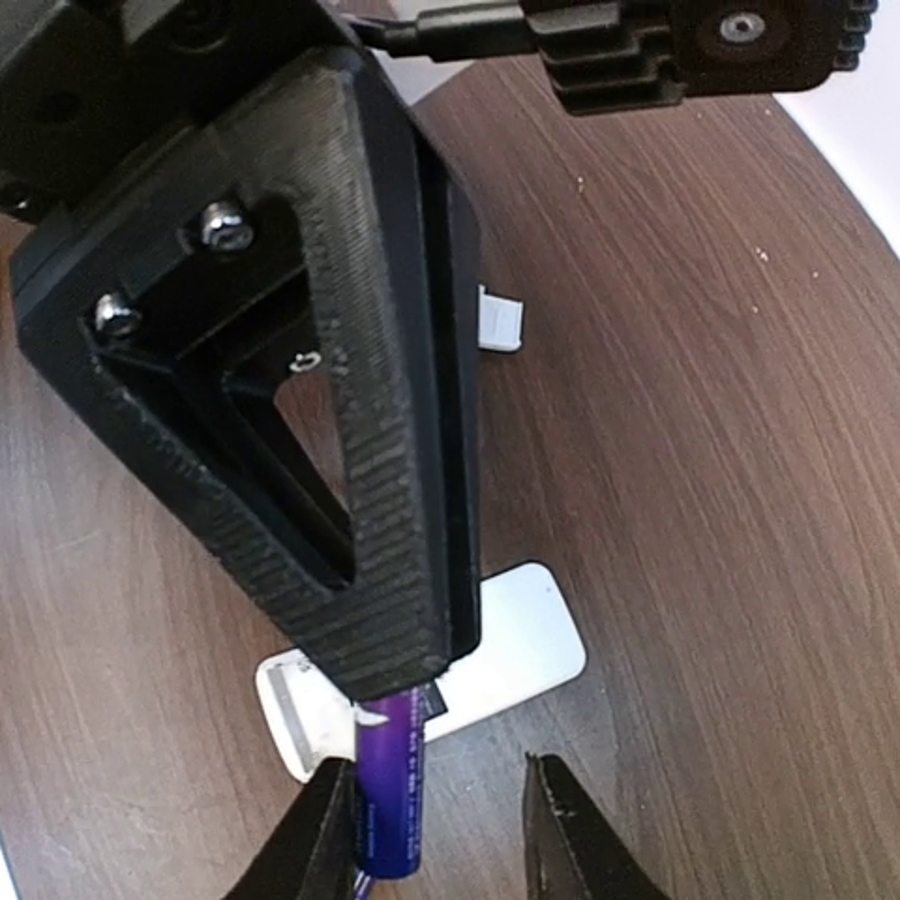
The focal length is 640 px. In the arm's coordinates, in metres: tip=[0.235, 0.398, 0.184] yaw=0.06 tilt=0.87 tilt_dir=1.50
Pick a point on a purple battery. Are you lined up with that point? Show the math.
Purple battery: at (390, 726)
Spot straight below the gripper: (441, 786)
Offset right in the picture: about -0.009 m
Offset up in the picture: about 0.011 m
Picture right, in the arm's axes = (cos(yaw), sin(yaw)) = (cos(0.06), sin(0.06)) = (0.998, 0.060)
Picture up, in the arm's axes = (-sin(yaw), cos(yaw)) = (-0.060, 0.998)
Move = offset right * picture right + offset up * picture up = -0.009 * (0.998, 0.060) + 0.011 * (-0.060, 0.998) = (-0.010, 0.010) m
Target = tip + move = (0.235, 0.398) + (-0.010, 0.010) = (0.225, 0.408) m
Length of the move = sqrt((-0.010)^2 + 0.010^2) = 0.014 m
Lined up (within 0.02 m)? 0.014 < 0.02, so yes
